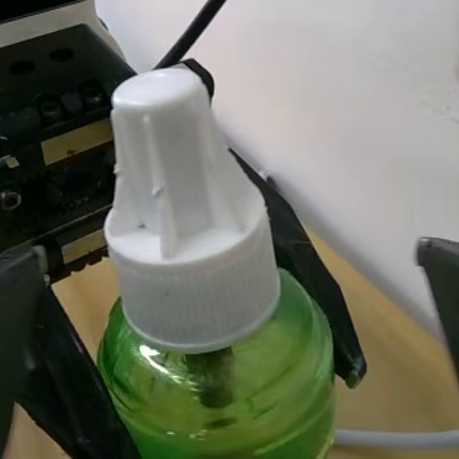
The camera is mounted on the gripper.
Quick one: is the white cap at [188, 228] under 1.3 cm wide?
No
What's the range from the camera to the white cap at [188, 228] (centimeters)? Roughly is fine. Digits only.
8
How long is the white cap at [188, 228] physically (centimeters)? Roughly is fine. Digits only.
4
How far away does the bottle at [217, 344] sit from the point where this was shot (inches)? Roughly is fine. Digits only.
4
